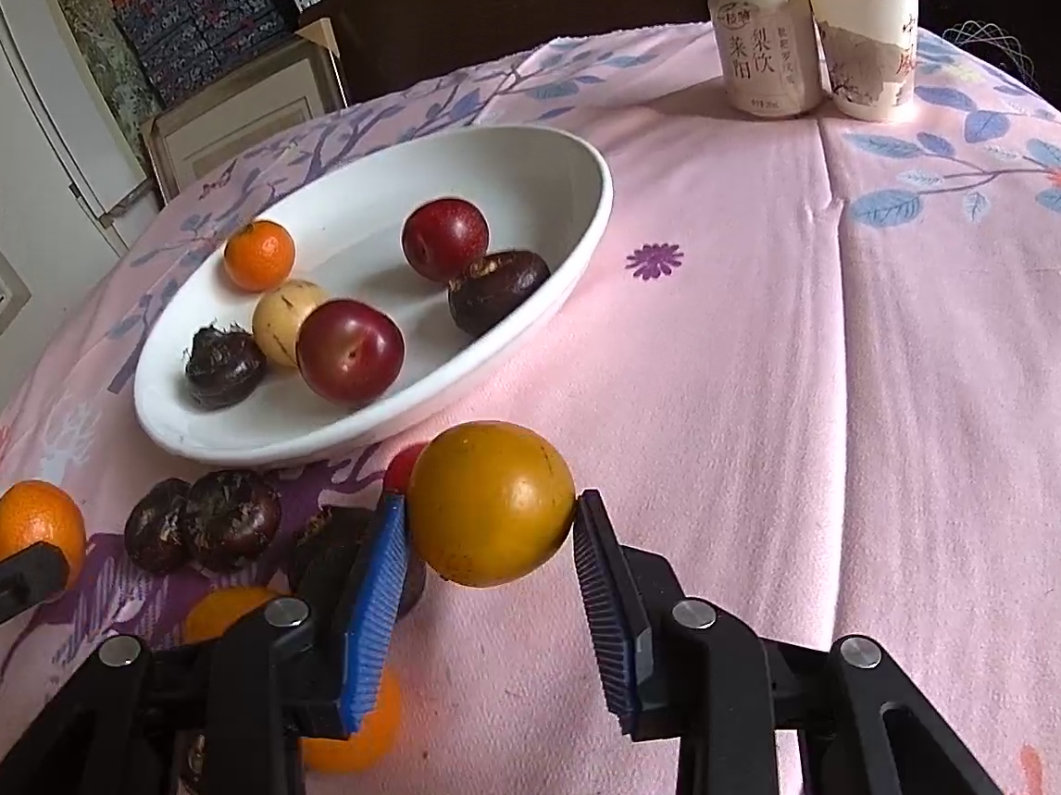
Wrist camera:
If a background remover erased everything farther away than the nearer of the paper cup at (867, 9) and the yellow-orange tomato at (491, 493), would the paper cup at (867, 9) be erased? -> yes
If I tell a helper to swap the paper cup at (867, 9) with the yellow-orange tomato at (491, 493), in which direction would they carry the yellow-orange tomato at (491, 493) across the image, left or right? -> right
Counting objects from the left edge of the photo, would the yellow-orange tomato at (491, 493) be counted before the paper cup at (867, 9)? -> yes
If you swept your eyes up from the bottom edge of the picture, which of the yellow-orange tomato at (491, 493) or the paper cup at (867, 9) would you come to first? -> the yellow-orange tomato
